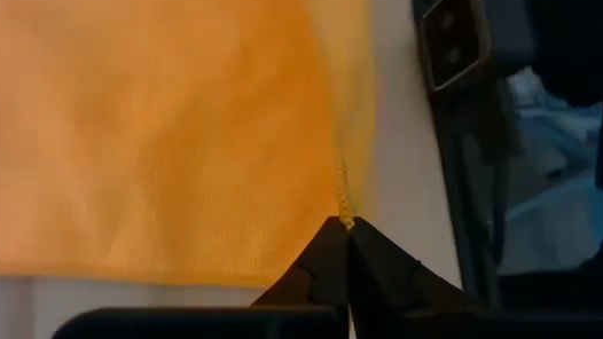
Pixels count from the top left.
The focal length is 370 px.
The 3D distance between the spot at pixel <412, 146> and the spot at pixel <62, 186> comes to 6.8 inches.
Of the spot at pixel <412, 146> and the spot at pixel <277, 260>, the one sitting further away is the spot at pixel <412, 146>.
The depth of the spot at pixel <580, 172> minus the depth of the spot at pixel <253, 209> comes out to 1.3 inches.
The z-distance from the camera to the spot at pixel <108, 42> is 7.3 inches.
